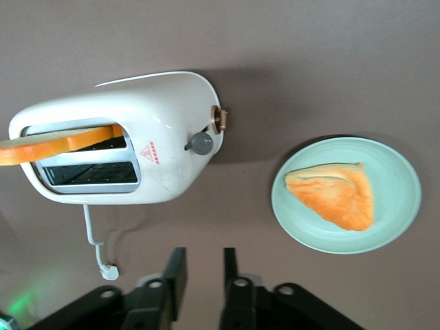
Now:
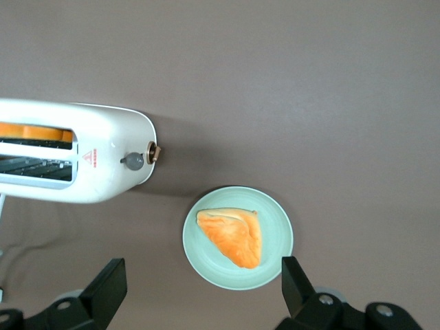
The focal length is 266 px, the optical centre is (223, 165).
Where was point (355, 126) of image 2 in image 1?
out of view
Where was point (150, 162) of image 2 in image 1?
[218, 131]
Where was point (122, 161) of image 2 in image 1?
[186, 147]
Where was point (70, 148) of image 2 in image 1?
[124, 145]
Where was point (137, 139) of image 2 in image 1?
[197, 112]
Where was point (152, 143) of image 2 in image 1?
[215, 108]
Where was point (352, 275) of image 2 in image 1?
out of view
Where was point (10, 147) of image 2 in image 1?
[65, 156]
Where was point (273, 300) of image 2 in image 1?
[394, 259]
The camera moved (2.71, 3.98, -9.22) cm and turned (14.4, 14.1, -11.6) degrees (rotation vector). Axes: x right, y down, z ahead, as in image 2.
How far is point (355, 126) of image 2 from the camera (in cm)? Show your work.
Same point in image 1: out of view, so can't triangulate
Depth by eye ≈ 45.7 cm
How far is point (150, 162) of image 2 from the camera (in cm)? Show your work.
Same point in image 1: (218, 131)
Lens distortion: small
Corrected for the turn = (218, 131) rotated by (-14.4, -14.1, 11.6) degrees = (151, 191)
Disparity in y = 191 - 162 = 29 px
Pixels from centre = 191 - 165 = 26 px
Depth = (focal length × move down - pixels from centre × move ahead) / disparity = (266 × 3.98 - 26 × (-9.22)) / 29 = (1058.68 - (-239.72)) / 29 = 1298.4 / 29 = 44.8 cm
